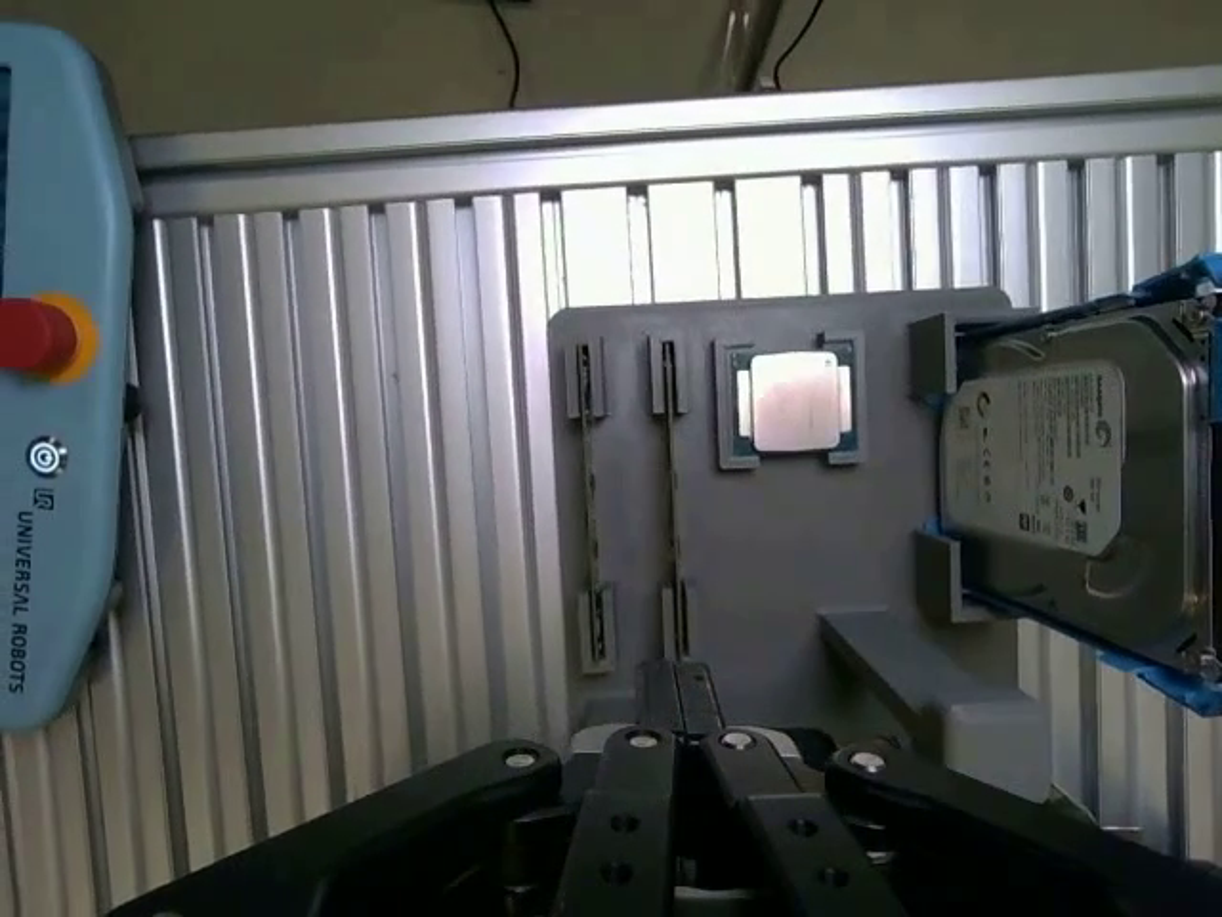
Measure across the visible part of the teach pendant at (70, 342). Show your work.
Real size: about 27.1 cm
Opposite edges: (70, 39), (70, 694)
Apparent size = 694 - 39 = 655 px
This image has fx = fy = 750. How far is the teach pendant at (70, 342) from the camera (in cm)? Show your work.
Depth = focal length * real size / apparent size = 750 * 27.1 / 655 = 31.0 cm
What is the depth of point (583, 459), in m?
0.342
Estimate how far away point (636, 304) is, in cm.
33.8
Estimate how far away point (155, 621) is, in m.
0.355
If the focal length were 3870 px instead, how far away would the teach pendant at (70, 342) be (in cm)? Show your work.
Depth = focal length * real size / apparent size = 3870 * 27.1 / 655 = 160.1 cm
